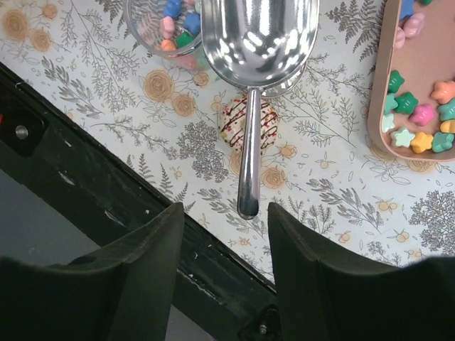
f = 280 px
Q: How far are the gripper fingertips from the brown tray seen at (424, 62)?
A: 294mm
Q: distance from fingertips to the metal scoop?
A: 83mm
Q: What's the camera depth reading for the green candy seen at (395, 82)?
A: 293mm
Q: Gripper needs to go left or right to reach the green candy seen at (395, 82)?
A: Right
